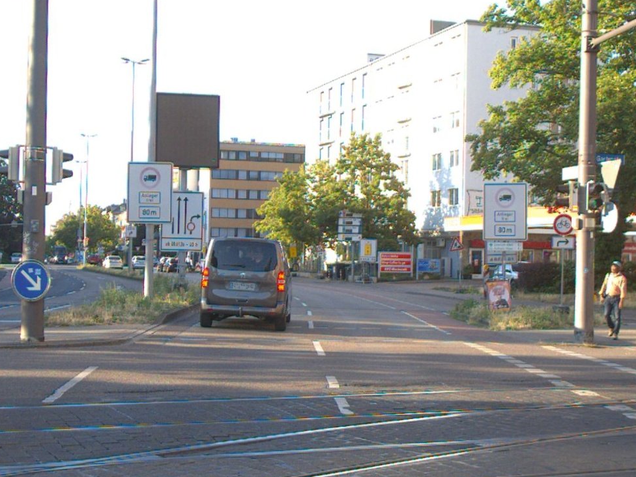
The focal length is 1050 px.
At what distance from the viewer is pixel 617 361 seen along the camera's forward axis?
18127mm

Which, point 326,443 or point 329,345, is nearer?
point 326,443

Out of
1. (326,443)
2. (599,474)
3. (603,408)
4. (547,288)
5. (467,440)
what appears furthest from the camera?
(547,288)

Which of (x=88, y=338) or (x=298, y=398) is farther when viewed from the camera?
(x=88, y=338)

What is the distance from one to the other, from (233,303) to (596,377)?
860cm

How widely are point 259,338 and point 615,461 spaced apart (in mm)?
12959

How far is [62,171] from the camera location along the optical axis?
17.7 metres

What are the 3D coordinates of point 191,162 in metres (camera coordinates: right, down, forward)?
(-4.82, -2.77, 40.04)

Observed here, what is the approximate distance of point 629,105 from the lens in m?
36.0

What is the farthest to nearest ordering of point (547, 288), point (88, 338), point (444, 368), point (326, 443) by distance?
point (547, 288) → point (88, 338) → point (444, 368) → point (326, 443)

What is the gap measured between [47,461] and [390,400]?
506cm

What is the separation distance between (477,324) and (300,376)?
631 inches

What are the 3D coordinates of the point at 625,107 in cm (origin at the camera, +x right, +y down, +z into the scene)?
(1009, -410, 3528)

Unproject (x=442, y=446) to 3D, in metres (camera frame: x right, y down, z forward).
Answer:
(1.07, 1.72, 9.18)

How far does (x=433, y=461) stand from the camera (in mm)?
8557

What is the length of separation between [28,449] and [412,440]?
3.36 metres

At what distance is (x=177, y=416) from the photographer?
34.5 ft

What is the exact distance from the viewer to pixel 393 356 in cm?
1776

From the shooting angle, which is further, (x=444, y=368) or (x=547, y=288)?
(x=547, y=288)

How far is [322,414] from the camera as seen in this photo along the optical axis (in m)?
10.9

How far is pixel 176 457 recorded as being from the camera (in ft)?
27.5

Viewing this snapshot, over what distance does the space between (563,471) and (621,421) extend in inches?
119

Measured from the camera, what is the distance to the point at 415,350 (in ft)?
64.0
